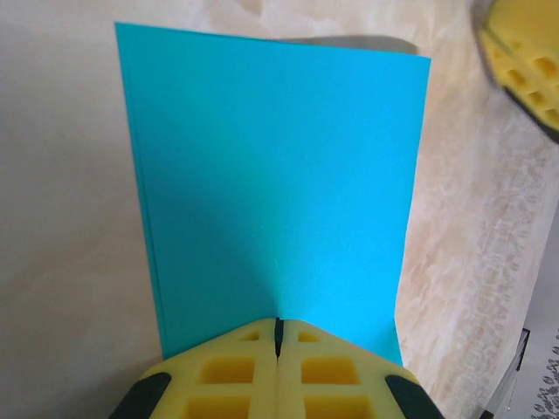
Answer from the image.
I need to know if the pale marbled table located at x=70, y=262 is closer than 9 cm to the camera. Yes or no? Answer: yes
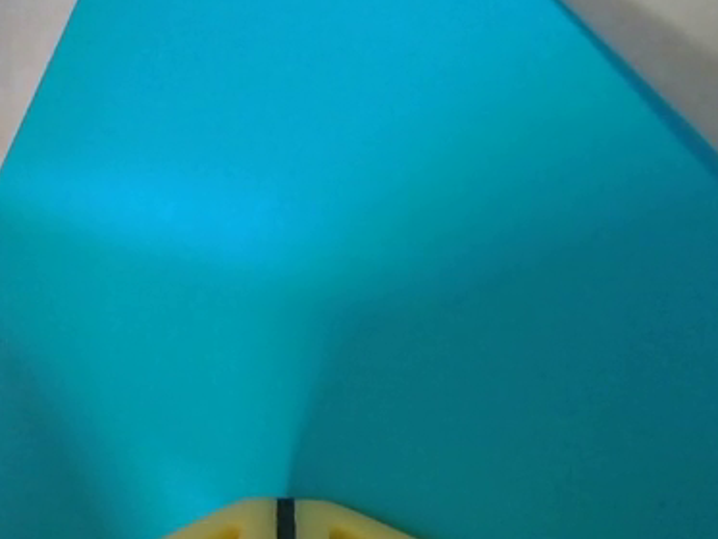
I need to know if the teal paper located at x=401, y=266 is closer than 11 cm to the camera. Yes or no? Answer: yes
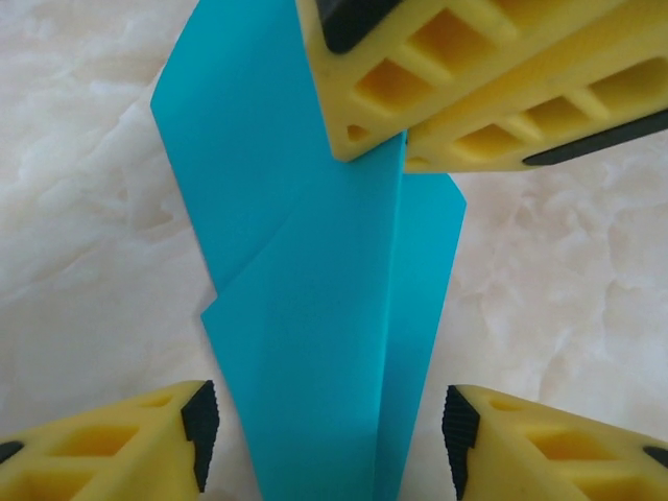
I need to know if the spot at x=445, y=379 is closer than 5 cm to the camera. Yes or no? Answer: no
